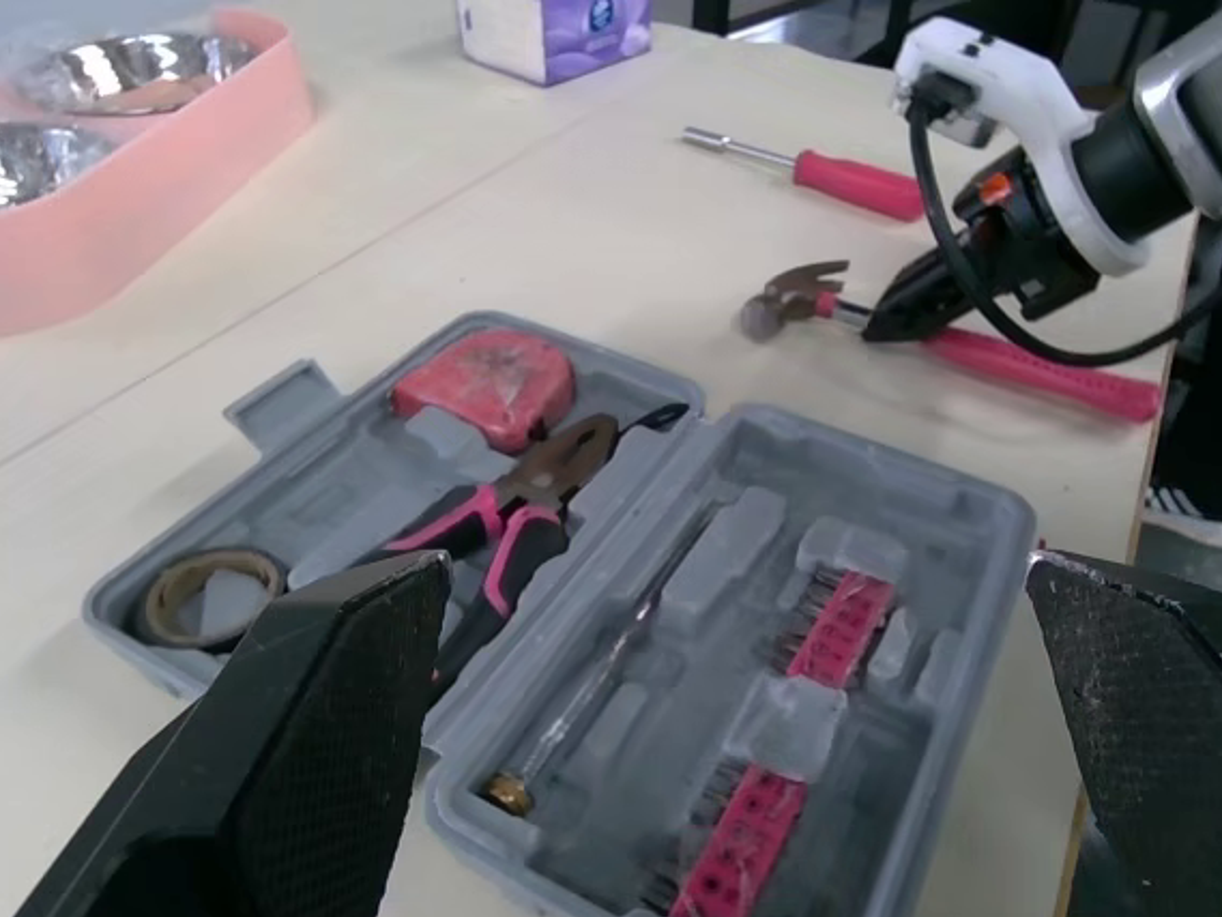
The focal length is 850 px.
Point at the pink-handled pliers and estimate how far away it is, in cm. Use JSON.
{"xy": [501, 516], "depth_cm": 29.0}
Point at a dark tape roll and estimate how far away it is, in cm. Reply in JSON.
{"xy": [209, 593], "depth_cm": 26.5}
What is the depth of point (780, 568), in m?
0.28
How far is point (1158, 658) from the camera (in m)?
0.08
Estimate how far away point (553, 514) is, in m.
0.29
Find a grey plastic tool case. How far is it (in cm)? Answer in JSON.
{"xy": [937, 542], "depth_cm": 29.2}
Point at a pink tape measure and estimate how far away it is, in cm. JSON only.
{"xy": [484, 381], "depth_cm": 33.0}
